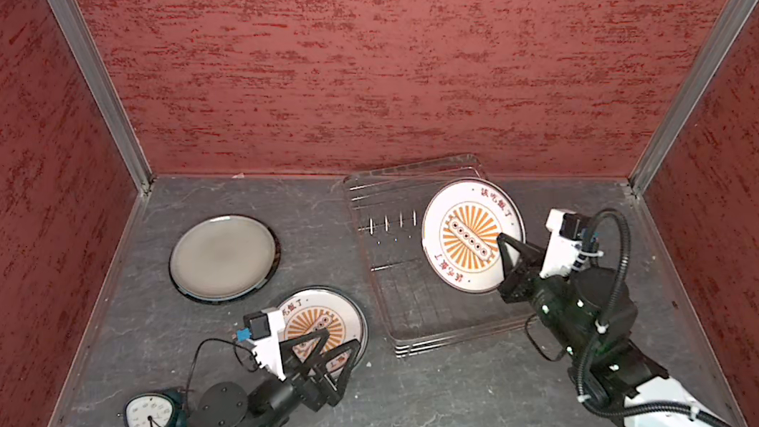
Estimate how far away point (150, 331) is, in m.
0.985
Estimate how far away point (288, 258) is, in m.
1.097
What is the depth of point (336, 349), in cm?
68.7
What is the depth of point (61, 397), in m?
0.950
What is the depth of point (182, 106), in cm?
113.0
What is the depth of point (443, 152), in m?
1.222
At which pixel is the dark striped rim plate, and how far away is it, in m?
(219, 259), 1.055 m
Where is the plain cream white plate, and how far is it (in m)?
(221, 258), 1.057 m
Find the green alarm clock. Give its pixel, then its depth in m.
(160, 418), 0.833 m
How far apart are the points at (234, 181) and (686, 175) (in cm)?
101.9
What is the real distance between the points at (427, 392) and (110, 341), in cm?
59.6
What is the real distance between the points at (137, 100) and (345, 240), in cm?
54.0
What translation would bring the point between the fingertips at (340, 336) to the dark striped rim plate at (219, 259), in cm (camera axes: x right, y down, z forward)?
-26.3, -9.4, 30.3
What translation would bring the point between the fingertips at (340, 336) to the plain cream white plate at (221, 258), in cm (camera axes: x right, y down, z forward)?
-26.1, -9.5, 30.4
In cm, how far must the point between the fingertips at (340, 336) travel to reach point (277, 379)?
11.1
